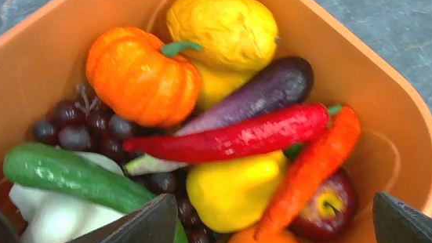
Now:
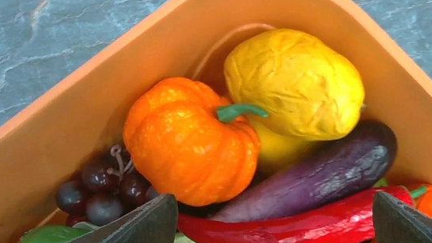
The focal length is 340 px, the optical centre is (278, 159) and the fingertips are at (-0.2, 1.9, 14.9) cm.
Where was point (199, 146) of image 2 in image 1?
[146, 66]
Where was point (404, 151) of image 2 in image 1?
[323, 81]
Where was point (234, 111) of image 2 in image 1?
[174, 47]
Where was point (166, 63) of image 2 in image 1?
[119, 17]
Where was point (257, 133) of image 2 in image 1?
[197, 69]
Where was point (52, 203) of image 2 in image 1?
[30, 136]
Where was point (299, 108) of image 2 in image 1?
[224, 38]
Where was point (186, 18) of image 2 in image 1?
out of view
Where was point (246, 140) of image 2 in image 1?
[186, 68]
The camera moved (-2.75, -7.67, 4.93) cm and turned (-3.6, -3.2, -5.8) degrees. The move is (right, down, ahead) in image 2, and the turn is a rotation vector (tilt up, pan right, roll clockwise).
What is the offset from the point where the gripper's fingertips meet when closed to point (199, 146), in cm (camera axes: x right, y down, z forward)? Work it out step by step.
Same point in image 1: (146, 66)
Lens distortion: small
With the camera's turn undone = (146, 66) rotated by (3.6, 3.2, 5.8) degrees = (176, 33)
Shift in y = 33 − 146 = -113 px
Pixels from centre = 33 − 159 = -126 px
Depth = (focal length × move down − pixels from centre × move ahead) ÷ shift = (340 × (-7.67) − (-126) × 4.93) ÷ (-113) = (-2607.8 − (-621.18)) ÷ (-113) = -1986.62 ÷ (-113) = 17.6 cm
Right of the camera = (x − centre x) × depth ÷ focal length = (199 − 278) × 17.6 ÷ 340 = -4.1 cm
Down from the camera = (y − centre y) × depth ÷ focal length = (146 − 159) × 17.6 ÷ 340 = -0.7 cm
From the fingertips = (right, down, depth) − fingertips = (-4.1, -0.7, 17.6) − (-0.2, 1.9, 14.9) = (-3.9, -2.6, 2.7) cm
If I closed now, would that point be between the fingertips? no
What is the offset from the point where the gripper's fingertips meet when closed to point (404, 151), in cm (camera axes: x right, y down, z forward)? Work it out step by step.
Same point in image 1: (323, 81)
Lens distortion: small
With the camera's turn undone = (323, 81) rotated by (3.6, 3.2, 5.8) degrees = (352, 63)
Shift in y = 63 − 151 = -88 px
Pixels from centre = 63 − 159 = -96 px
Depth = (focal length × move down − pixels from centre × move ahead) ÷ shift = (340 × (-7.67) − (-96) × 4.93) ÷ (-88) = (-2607.8 − (-473.28)) ÷ (-88) = -2134.52 ÷ (-88) = 24.3 cm
Right of the camera = (x − centre x) × depth ÷ focal length = (404 − 278) × 24.3 ÷ 340 = 9.0 cm
Down from the camera = (y − centre y) × depth ÷ focal length = (151 − 159) × 24.3 ÷ 340 = -0.6 cm
From the fingertips = (right, down, depth) − fingertips = (9.0, -0.6, 24.3) − (-0.2, 1.9, 14.9) = (9.2, -2.5, 9.4) cm
If I closed now, would that point be between the fingertips? no
